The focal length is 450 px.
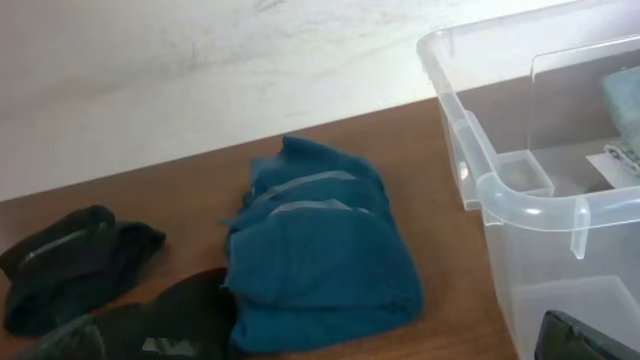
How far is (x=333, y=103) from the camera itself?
2.035ft

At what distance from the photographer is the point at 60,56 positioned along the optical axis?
1.911ft

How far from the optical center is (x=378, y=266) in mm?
285

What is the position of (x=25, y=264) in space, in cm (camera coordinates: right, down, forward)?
(-27.6, 7.9, 41.6)

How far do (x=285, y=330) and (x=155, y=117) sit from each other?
43.8 centimetres

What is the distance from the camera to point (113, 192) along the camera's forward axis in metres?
0.61

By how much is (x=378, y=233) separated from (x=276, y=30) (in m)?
0.37

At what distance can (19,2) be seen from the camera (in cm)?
55.0

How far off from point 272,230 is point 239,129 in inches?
14.71

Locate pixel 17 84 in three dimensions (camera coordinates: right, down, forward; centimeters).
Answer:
(-40.8, -12.9, 59.9)

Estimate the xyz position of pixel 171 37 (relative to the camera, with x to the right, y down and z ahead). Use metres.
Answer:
(-0.190, -0.183, 0.573)

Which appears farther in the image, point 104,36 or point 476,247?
point 104,36

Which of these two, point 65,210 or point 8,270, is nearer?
point 8,270

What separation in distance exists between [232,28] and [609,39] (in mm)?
416

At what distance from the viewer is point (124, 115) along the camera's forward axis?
62.4 centimetres

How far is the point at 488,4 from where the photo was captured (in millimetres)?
561

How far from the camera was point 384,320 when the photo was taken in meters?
0.29

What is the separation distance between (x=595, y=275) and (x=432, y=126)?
37.1 cm

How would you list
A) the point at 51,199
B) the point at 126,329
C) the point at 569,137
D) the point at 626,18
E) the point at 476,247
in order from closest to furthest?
the point at 126,329 < the point at 476,247 < the point at 626,18 < the point at 569,137 < the point at 51,199

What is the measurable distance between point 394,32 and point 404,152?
175 millimetres

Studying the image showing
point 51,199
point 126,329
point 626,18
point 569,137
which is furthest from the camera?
point 51,199

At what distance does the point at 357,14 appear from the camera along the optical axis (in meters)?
0.56

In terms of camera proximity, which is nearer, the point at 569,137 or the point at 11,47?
the point at 569,137
